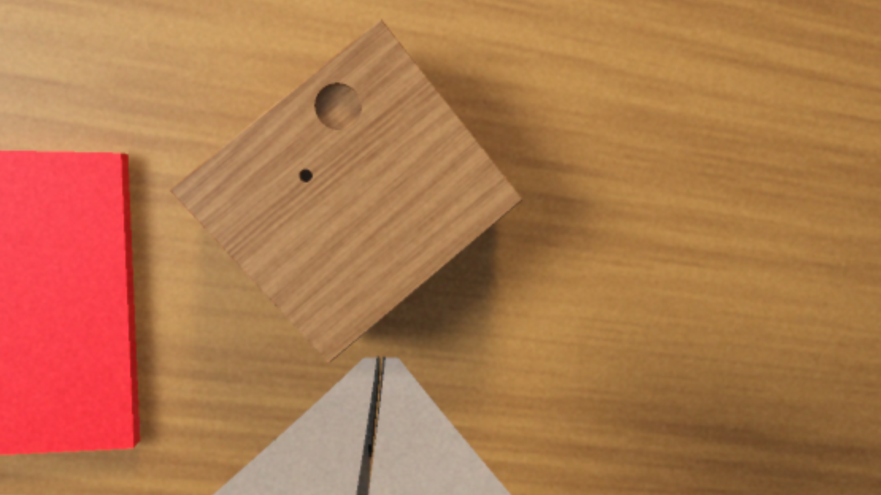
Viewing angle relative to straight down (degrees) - 10 deg
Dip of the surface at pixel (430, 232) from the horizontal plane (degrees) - 0 deg
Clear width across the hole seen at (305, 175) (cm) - 0.4 centimetres
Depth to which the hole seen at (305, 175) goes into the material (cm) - 0.6 centimetres
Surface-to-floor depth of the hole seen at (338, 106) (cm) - 0.3 centimetres
